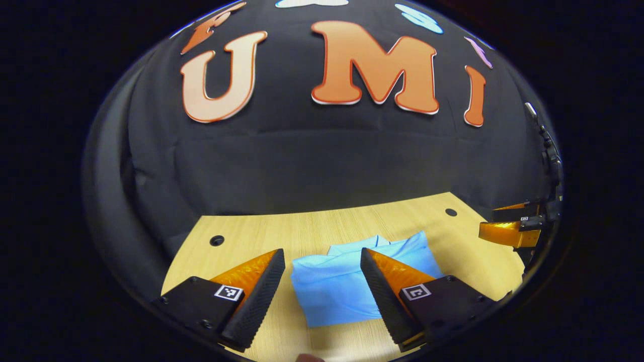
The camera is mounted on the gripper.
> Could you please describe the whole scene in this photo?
A light wood-toned table stands in front of a dark backdrop decorated with large letters, including U, M and I. A piece of blue fabric lies on the table, and two black and orange gripper fingers reach in from the bottom of the view. Another black and orange device is partly visible at the right.
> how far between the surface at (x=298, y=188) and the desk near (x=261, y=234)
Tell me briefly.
Estimated: 20.8cm.
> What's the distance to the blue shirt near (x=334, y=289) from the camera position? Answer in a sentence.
The camera is 27.6cm from the blue shirt near (x=334, y=289).
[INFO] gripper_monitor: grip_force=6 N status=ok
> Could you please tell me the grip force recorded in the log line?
The recorded grip force is 6 N.
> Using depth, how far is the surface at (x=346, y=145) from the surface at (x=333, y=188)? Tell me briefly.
Close to 15.0cm.
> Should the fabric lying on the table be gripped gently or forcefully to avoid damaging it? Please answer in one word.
Gently
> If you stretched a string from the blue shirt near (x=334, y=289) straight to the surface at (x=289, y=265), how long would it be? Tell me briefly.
Around 13.6cm, point to point.
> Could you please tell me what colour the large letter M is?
The large letter M is orange.
